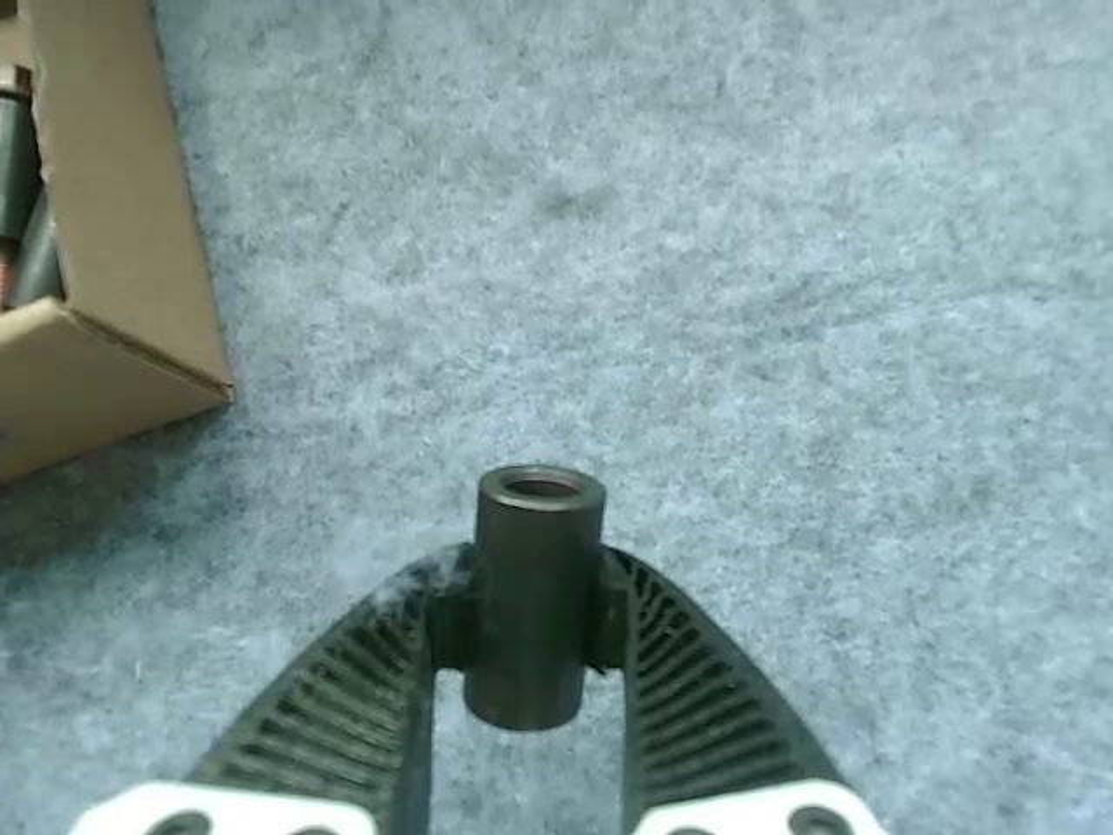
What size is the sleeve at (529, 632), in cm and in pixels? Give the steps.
True span ≈ 3.8 cm
Edge pixels: (519, 731), (548, 466)
Span in pixels = √((548 - 519)² + (731 - 466)²) = 267 px
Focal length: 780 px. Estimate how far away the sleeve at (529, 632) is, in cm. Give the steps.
Depth = focal length · true span / span in pixels = 780 · 3.8 / 267 = 11.1 cm
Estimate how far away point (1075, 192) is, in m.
0.164
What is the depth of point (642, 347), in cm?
16.6
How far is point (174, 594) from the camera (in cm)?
16.4
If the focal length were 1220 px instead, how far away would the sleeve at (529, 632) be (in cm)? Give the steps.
Depth = focal length · true span / span in pixels = 1220 · 3.8 / 267 = 17.4 cm
